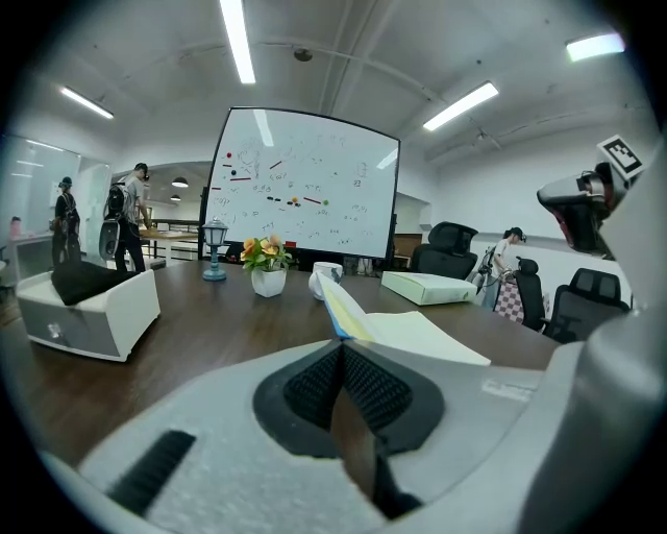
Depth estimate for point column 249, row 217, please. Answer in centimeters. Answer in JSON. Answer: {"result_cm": 81.4}
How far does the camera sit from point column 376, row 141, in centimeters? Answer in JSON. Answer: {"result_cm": 88.6}
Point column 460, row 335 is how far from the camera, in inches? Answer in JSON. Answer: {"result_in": 10.7}
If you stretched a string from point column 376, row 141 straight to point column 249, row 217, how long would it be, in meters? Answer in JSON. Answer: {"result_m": 0.959}
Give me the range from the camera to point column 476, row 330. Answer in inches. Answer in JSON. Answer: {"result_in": 11.4}
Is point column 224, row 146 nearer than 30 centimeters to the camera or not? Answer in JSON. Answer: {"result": false}
